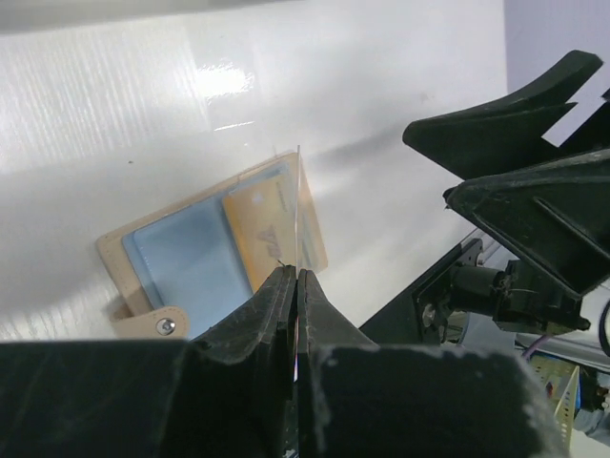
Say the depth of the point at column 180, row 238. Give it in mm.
That's 233 millimeters.
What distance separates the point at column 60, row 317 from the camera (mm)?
195 millimeters, roughly.
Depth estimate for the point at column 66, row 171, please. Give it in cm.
I'd estimate 19.2 centimeters.
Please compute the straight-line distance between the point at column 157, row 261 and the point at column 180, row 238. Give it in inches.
~0.8 inches
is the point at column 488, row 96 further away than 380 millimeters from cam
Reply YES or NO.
YES
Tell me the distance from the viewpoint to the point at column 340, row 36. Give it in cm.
I'd say 32.5 centimeters.
